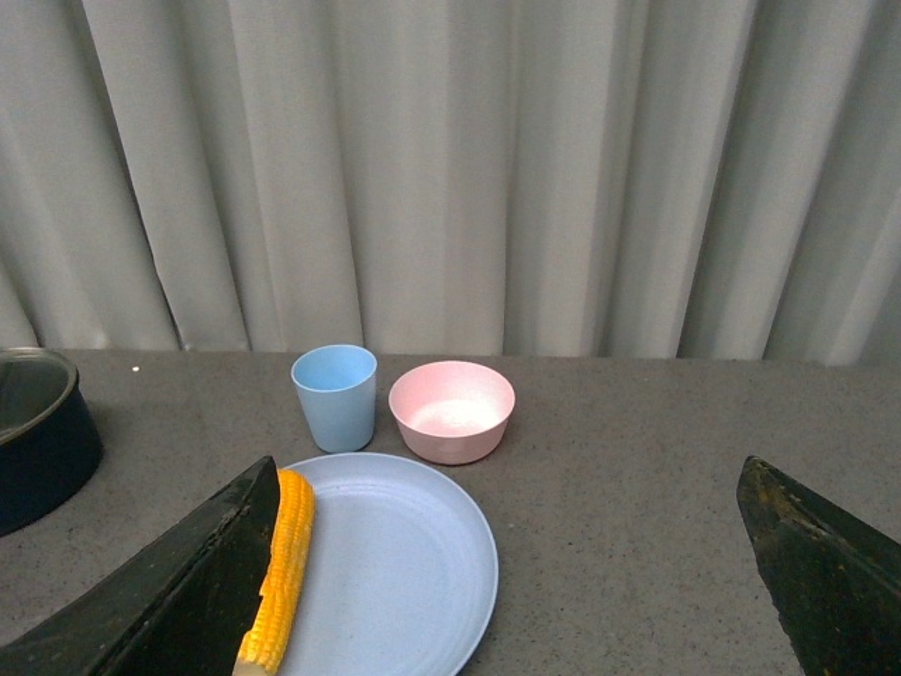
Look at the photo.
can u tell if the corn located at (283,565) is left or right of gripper Left
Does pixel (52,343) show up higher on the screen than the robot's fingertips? Yes
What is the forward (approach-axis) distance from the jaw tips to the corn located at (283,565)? About 18 cm
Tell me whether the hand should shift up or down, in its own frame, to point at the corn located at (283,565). Down
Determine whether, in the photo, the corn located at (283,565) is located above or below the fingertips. Below
